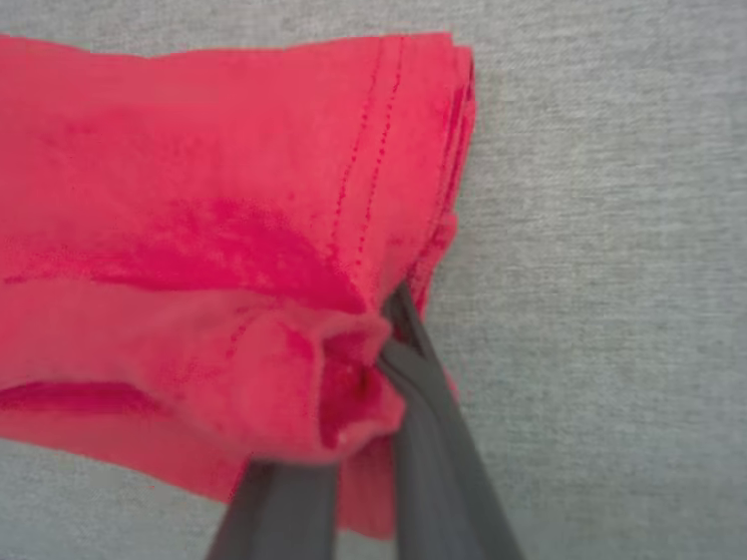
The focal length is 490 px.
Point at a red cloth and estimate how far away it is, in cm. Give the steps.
Position in the image: (63, 248)
Edges: (85, 454), (90, 54)
Size in the image = sqrt((90 - 85)^2 + (454 - 54)^2) = 400 px
Real size ≈ 12.1 cm
Distance = focal length * real size / size in the image = 490 * 12.1 / 400 = 14.8 cm
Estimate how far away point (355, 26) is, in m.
0.134
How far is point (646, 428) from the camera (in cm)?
11.4
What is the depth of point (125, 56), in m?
0.148
